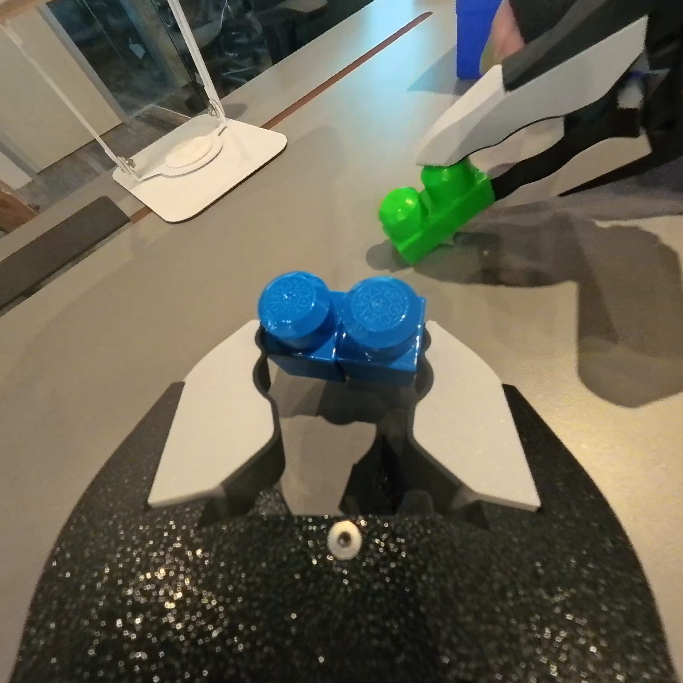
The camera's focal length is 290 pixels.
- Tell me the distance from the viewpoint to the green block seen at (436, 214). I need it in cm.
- Roughly 17.7 cm from the viewpoint.
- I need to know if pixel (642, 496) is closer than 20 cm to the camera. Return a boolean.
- True
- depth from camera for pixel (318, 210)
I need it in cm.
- The depth is 25.7 cm.
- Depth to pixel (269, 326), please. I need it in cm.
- Pixel (269, 326) sits about 9.9 cm away.
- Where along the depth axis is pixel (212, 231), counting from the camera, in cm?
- It's about 27.8 cm away.
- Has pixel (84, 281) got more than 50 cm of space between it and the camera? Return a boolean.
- False
